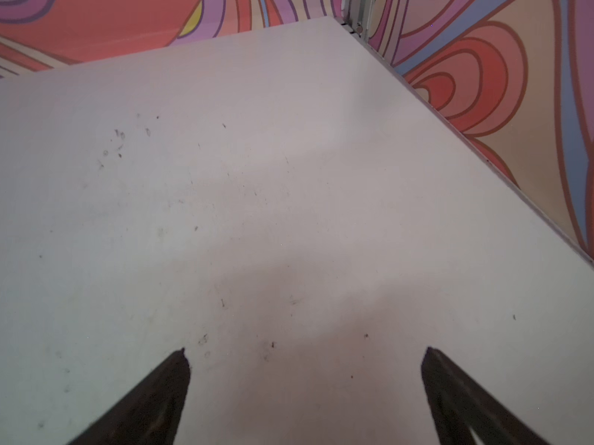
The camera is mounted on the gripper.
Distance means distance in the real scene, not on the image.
The distance of the point at [477, 96] from the point at [370, 213] is about 19.0cm.
The camera sees the point at [574, 355] at a depth of 13.7cm.
As the crow flies, the point at [483, 301] to the point at [589, 404] is 6.1cm.
